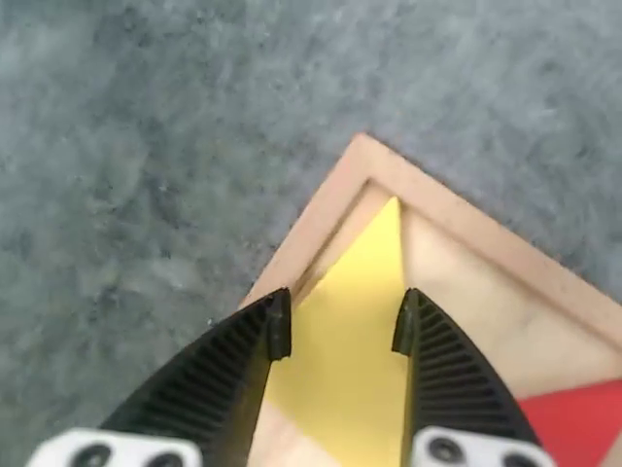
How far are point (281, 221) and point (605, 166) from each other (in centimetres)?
10.1

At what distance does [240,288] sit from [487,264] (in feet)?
0.249

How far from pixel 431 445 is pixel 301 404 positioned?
6.1 centimetres

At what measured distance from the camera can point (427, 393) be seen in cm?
8.9

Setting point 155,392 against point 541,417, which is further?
point 541,417

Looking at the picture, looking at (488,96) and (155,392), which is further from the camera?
(488,96)

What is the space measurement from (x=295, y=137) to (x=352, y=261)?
0.136 ft

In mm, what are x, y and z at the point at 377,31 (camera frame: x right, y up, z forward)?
(17, 62, 135)

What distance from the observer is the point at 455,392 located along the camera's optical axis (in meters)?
0.090

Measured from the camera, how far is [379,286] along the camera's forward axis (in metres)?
0.128

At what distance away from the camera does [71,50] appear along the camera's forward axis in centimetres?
13.3

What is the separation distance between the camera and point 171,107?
13.4 centimetres

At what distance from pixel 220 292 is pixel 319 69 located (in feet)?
0.244

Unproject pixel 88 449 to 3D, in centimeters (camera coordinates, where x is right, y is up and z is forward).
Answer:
(-3.8, -3.5, 7.1)

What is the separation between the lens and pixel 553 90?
135 mm

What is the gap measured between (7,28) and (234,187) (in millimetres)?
84

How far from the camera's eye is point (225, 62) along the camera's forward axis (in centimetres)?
13.4

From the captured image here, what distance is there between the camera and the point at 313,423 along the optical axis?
0.421ft

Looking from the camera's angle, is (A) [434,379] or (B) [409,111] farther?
(B) [409,111]

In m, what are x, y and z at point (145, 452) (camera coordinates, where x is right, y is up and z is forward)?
(-0.029, -0.036, 0.072)

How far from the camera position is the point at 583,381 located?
135 millimetres
